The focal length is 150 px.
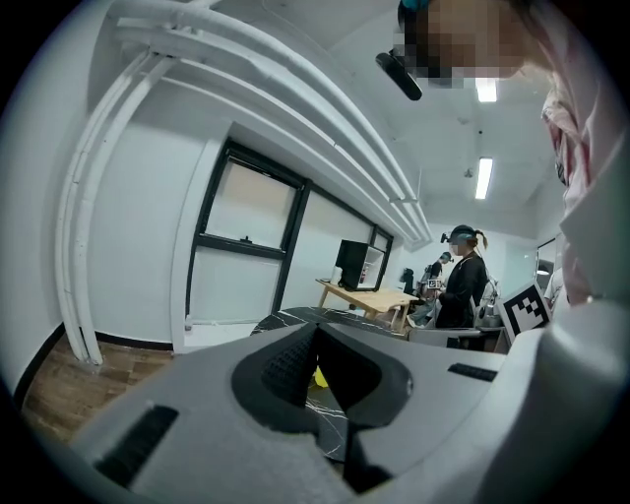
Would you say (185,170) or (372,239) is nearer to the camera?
(185,170)

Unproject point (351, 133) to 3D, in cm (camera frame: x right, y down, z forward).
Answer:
(30.6, -97.1, 102.4)

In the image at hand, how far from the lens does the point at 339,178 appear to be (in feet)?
5.009

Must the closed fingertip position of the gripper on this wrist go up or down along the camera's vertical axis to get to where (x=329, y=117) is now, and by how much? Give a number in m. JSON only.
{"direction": "up", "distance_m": 1.036}

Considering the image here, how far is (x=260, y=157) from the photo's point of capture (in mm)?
1220

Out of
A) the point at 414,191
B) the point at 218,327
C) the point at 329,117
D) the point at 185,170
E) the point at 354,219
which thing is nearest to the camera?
the point at 185,170

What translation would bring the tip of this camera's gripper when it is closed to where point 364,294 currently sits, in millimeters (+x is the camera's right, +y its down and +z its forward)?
(479, 379, 1270)

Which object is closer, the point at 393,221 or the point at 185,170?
the point at 185,170

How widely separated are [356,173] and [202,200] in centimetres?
158.4

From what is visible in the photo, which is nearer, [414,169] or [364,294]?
[364,294]

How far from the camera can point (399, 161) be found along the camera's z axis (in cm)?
229.3

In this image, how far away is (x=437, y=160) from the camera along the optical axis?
2.126m

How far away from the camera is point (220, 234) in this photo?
1185 mm

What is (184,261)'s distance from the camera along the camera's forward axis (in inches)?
31.02

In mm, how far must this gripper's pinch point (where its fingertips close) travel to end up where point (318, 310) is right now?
779

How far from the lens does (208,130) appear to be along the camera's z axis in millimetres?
702

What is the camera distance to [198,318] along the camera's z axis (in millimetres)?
1123

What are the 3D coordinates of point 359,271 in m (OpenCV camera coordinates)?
(0.430, 0.197, 1.383)

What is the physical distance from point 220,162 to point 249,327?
1579 millimetres

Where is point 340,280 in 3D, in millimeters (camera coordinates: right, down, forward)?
(264, 308, 1522)

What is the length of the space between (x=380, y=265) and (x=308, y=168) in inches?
50.89

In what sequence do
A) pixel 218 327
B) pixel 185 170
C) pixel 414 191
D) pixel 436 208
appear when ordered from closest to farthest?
1. pixel 185 170
2. pixel 218 327
3. pixel 414 191
4. pixel 436 208

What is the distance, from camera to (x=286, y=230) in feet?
5.222

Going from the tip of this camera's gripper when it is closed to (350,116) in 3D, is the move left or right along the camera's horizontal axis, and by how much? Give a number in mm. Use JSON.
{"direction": "right", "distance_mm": 240}

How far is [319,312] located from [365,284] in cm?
92.7

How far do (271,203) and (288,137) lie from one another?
642 millimetres

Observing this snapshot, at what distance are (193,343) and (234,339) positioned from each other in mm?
360
